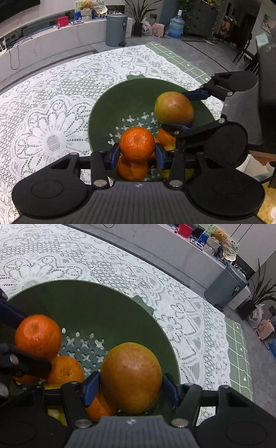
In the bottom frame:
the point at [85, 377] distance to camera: 20.2 cm
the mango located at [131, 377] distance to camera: 11.7 cm
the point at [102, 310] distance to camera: 20.6 cm
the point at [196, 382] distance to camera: 27.6 cm
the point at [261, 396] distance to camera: 106.3 cm
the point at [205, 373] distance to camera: 30.0 cm
